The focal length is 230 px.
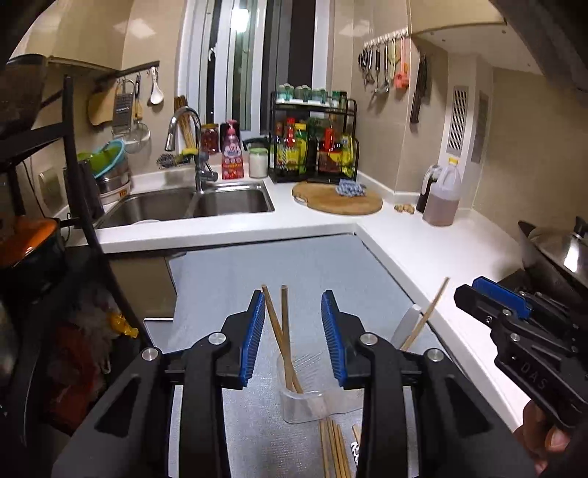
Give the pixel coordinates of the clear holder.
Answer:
(312, 405)

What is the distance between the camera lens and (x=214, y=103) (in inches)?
38.07

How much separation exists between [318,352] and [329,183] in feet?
2.449

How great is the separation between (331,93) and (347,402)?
1129 millimetres

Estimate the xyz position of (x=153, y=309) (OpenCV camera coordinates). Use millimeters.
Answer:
(-510, 252, 673)

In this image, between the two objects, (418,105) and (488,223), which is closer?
(418,105)

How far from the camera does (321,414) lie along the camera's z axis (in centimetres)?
25.1

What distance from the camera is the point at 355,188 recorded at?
2.783 ft

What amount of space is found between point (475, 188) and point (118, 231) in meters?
1.356

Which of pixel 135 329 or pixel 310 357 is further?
pixel 135 329

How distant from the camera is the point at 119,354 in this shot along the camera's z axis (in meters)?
0.546

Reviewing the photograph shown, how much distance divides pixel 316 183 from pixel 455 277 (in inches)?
26.24

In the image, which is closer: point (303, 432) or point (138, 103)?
point (303, 432)

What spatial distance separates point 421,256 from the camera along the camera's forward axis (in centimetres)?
53.1

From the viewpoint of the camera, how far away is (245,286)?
48.7cm

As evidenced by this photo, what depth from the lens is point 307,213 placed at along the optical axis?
0.720 meters

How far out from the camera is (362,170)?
1.002 meters

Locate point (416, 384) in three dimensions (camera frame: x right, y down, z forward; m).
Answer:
(0.046, 0.054, 0.063)
